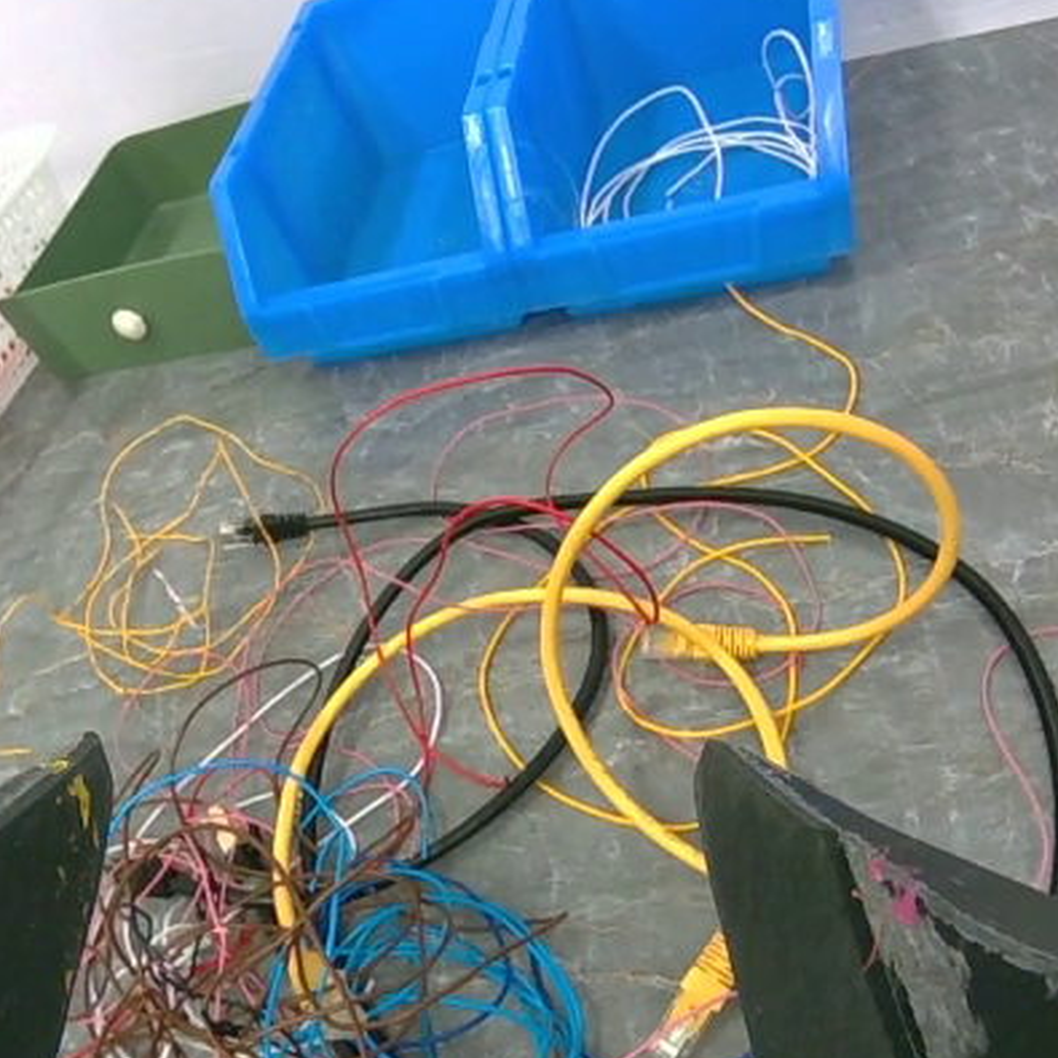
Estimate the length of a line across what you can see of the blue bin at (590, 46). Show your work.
True size ≈ 14.9 cm
Opposite edges: (494, 151), (844, 126)
Size in the image = √((844 - 494)² + (151 - 126)²) = 351 px
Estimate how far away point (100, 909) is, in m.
0.425
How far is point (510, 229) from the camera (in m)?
0.492
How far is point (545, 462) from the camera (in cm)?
48.8
